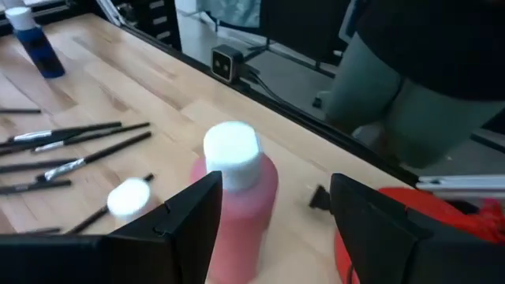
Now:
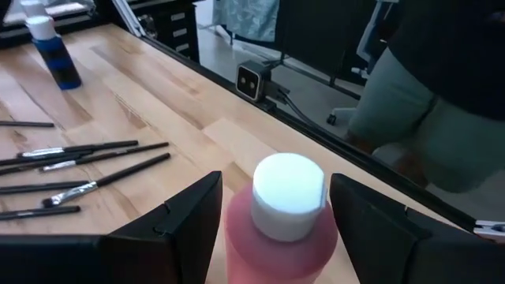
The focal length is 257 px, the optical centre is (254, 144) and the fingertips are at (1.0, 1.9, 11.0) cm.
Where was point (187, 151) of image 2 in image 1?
[167, 129]
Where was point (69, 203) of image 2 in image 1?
[60, 178]
